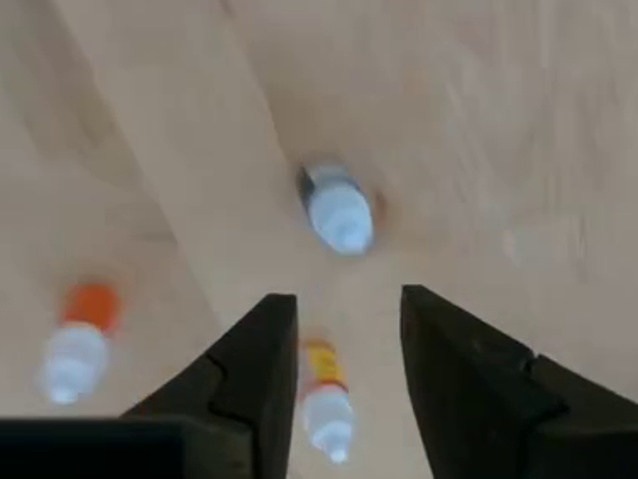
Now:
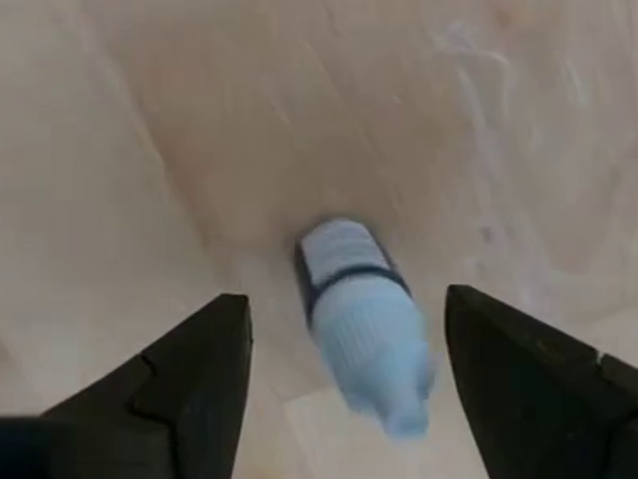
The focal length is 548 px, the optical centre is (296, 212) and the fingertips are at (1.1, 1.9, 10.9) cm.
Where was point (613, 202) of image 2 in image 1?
[533, 147]
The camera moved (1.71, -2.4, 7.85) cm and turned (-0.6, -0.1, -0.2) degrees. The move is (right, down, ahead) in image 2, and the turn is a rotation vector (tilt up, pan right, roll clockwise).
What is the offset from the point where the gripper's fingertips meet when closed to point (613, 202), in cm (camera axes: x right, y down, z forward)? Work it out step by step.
In image 1: (533, 147)
Lens distortion: small
Corrected for the turn = (533, 147) rotated by (0.6, 0.1, 0.2) degrees = (535, 142)
Disparity in x = 535 - 613 = -78 px
Pixels from centre = 535 - 296 = 239 px
Depth = (focal length * move right - pixels from centre * move ahead) / disparity = (548 * 1.71 - 239 * 7.85) / (-78) = (937.08 - 1876.15) / (-78) = -939.07 / (-78) = 12.0 cm
Right of the camera = (x - centre x) * depth / focal length = (613 - 296) * 12.0 / 548 = 6.9 cm
Down from the camera = (y - centre y) * depth / focal length = (202 - 212) * 12.0 / 548 = -0.2 cm
Offset = (right, down, depth) - fingertips = (6.9, -0.2, 12.0) - (1.1, 1.9, 10.9) = (5.8, -2.1, 1.1) cm
Between the fingers? no
